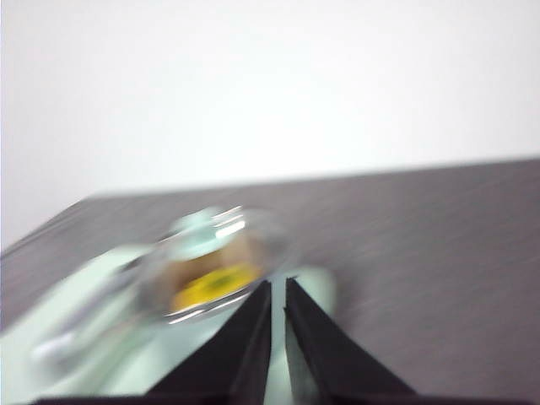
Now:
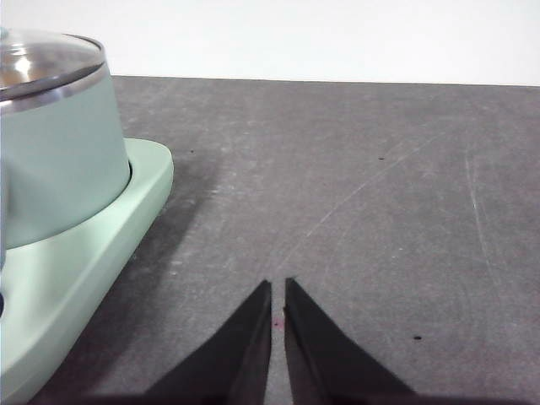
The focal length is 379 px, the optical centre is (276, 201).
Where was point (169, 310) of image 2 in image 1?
out of view
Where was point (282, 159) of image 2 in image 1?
[424, 263]
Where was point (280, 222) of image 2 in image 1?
[432, 337]
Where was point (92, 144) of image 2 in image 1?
hidden
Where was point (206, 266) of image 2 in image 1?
hidden
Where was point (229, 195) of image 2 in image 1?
[382, 306]
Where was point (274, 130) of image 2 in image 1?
[412, 230]
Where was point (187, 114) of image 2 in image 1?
[332, 217]
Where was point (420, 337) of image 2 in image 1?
out of view
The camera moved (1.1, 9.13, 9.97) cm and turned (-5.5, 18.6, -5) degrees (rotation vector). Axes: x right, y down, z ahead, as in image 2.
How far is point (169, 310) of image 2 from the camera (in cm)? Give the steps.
In image 1: out of view, so can't triangulate
Depth by eye ≈ 26.3 cm
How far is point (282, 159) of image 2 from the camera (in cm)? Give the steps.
In image 1: (424, 263)
Lens distortion: small
Without the rotation = (424, 263) rotated by (5.5, -18.6, 5) degrees = (289, 230)
Shift in y = 230 − 159 = 71 px
Pixels from centre = 230 − 201 = 29 px
Depth = (focal length × move down − pixels from centre × move ahead) ÷ shift = (379 × 9.13 − 29 × 9.97) ÷ 71 = (3460.27 − 289.13) ÷ 71 = 3171.14 ÷ 71 = 44.7 cm
